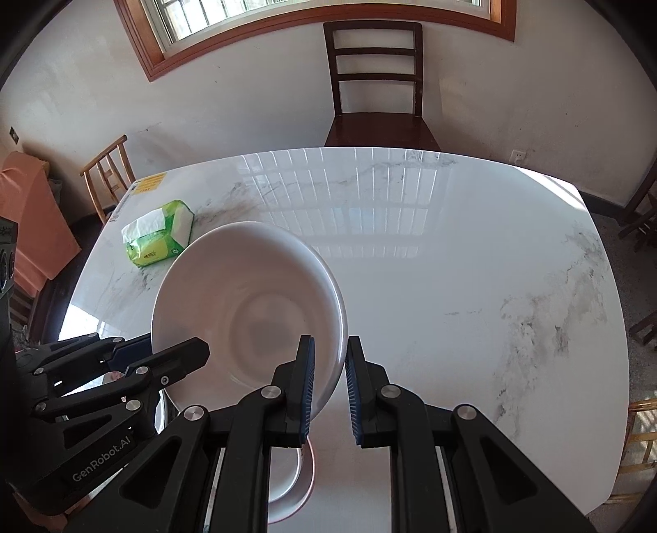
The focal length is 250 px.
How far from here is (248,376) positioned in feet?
0.515

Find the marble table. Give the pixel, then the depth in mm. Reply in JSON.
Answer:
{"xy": [451, 267], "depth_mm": 323}

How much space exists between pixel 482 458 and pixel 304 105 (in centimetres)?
113.7

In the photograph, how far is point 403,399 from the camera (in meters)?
0.073

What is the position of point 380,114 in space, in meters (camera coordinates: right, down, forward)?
(0.210, -0.652, 0.835)

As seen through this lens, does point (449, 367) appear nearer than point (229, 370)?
No

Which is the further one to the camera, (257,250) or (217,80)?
(217,80)

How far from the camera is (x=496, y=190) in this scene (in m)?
0.379

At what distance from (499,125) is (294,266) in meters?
1.210

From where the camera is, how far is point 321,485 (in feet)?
0.718

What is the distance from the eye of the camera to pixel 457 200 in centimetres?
37.8

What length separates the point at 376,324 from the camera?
0.303 metres

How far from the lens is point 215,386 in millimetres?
142

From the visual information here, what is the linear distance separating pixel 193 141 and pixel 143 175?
528 millimetres

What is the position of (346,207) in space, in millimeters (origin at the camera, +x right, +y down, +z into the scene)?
(31, -117, 401)

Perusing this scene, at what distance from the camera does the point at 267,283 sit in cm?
15.9

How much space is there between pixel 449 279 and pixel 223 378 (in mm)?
295

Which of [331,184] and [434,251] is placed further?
[331,184]
